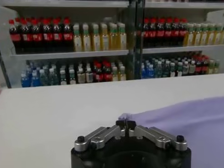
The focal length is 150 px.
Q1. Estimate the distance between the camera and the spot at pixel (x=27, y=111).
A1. 336mm

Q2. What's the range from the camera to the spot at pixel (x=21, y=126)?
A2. 293mm

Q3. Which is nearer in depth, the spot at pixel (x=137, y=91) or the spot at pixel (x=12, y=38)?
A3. the spot at pixel (x=137, y=91)

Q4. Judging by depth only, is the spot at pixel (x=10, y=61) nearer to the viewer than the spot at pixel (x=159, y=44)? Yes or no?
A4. yes

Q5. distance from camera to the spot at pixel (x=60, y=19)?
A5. 1144mm

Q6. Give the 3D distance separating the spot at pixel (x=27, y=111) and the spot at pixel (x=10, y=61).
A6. 964mm

